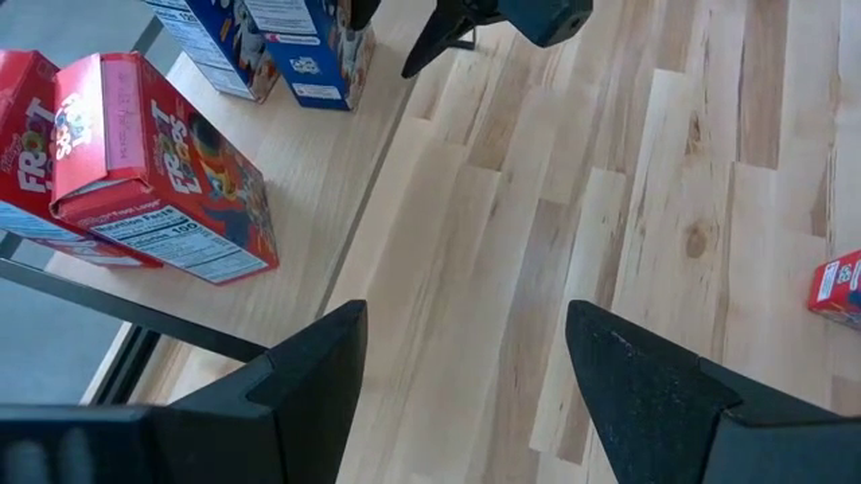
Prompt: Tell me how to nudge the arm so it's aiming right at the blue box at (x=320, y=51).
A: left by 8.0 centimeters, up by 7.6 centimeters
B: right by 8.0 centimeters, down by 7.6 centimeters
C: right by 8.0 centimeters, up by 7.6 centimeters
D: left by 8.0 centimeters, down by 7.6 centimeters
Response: A

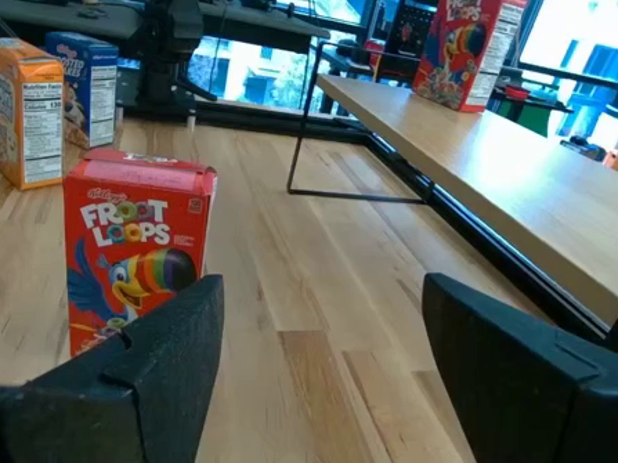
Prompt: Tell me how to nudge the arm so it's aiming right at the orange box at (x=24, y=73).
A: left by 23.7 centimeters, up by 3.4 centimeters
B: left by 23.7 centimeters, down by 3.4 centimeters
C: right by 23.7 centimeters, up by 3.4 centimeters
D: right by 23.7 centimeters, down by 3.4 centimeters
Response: A

